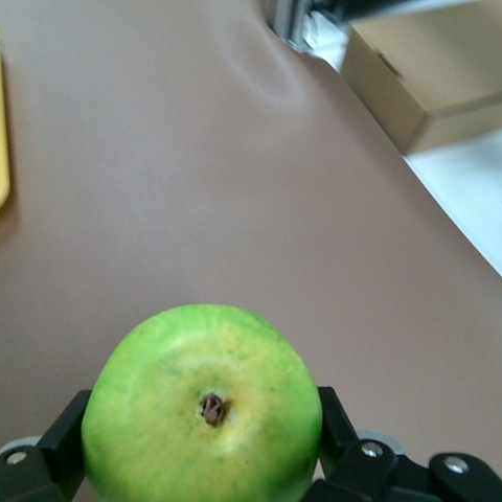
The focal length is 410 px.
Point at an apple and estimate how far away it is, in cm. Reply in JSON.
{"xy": [202, 406], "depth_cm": 10.9}
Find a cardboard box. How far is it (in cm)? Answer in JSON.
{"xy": [461, 68], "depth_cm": 43.7}
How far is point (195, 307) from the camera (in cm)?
13.0
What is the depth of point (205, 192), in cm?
41.6
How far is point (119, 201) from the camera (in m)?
0.41
